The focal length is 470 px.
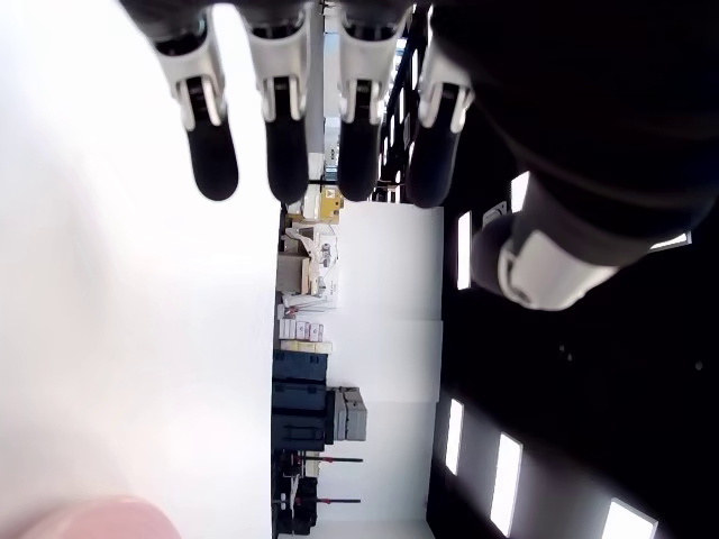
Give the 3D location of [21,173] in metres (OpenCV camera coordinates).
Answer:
(-0.081, -0.025, 0.086)

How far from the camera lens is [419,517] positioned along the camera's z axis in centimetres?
404.0

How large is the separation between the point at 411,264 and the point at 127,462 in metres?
4.068

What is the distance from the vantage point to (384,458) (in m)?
4.011

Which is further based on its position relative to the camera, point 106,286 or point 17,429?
point 106,286

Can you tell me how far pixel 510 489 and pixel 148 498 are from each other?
10.769 ft

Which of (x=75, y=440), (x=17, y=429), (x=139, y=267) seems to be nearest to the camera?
(x=17, y=429)

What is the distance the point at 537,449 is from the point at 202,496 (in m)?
2.895

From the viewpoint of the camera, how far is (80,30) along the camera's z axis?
0.097 m

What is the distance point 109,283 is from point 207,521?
201 mm

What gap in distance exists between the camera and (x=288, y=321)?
3.995 meters

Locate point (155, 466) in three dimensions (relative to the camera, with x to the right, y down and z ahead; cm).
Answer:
(-9.1, 8.4, 18.1)

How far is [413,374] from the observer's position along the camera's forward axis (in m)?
4.104

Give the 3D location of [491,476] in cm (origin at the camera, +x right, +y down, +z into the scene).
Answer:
(99.9, 148.2, 316.0)

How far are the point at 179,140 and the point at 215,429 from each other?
19.2 centimetres

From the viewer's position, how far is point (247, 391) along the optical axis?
0.412m

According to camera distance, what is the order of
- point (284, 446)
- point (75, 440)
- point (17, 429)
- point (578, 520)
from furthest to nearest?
point (284, 446)
point (578, 520)
point (75, 440)
point (17, 429)

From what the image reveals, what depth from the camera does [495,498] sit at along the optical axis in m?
3.038

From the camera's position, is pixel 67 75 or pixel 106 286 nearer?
pixel 67 75

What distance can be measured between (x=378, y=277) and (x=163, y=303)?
3.940m

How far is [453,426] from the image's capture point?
12.803ft

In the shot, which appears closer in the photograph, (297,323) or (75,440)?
(75,440)

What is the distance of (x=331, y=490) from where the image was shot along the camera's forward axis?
3966mm
